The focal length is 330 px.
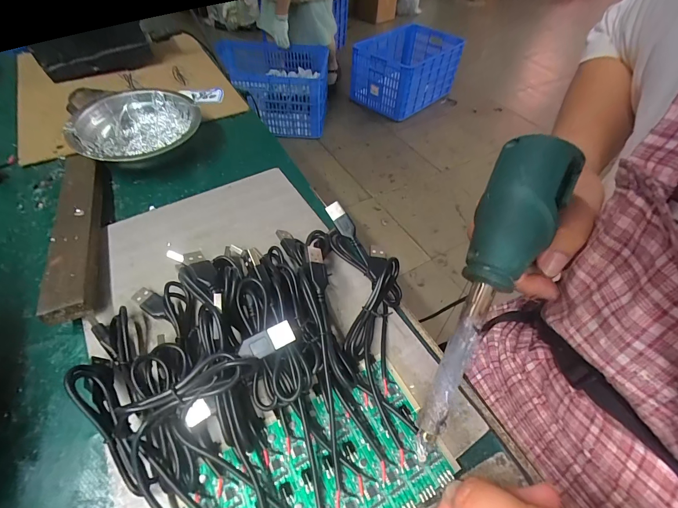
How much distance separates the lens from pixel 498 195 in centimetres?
18.3

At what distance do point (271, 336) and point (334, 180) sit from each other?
43.48 inches

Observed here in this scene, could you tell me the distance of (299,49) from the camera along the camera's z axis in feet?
3.193

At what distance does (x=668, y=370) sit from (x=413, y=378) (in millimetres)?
131

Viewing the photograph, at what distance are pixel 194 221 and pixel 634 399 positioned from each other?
33.4cm

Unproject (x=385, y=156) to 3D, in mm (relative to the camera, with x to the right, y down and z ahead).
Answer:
(190, -401, 1353)

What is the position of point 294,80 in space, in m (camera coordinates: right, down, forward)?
(-0.136, -0.527, 0.993)

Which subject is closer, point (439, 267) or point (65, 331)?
point (65, 331)

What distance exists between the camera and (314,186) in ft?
4.103

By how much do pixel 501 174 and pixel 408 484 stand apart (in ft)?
0.600

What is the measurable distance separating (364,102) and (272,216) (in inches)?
33.98

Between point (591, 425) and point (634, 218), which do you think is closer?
point (634, 218)

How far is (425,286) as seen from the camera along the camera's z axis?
43.07 inches

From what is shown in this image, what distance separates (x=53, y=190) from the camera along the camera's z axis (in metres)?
0.319

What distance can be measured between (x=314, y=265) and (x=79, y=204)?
0.745 feet

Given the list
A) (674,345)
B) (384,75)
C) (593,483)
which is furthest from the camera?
(384,75)

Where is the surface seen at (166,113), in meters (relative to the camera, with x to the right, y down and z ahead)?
(-0.195, -0.159, 0.371)

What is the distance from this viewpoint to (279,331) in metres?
0.186

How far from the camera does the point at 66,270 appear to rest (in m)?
0.241

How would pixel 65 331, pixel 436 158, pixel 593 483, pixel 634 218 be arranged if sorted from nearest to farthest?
pixel 634 218 < pixel 593 483 < pixel 65 331 < pixel 436 158

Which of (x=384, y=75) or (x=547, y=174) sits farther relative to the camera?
(x=384, y=75)

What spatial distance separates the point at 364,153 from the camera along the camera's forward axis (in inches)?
52.39

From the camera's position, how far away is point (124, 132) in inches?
14.30
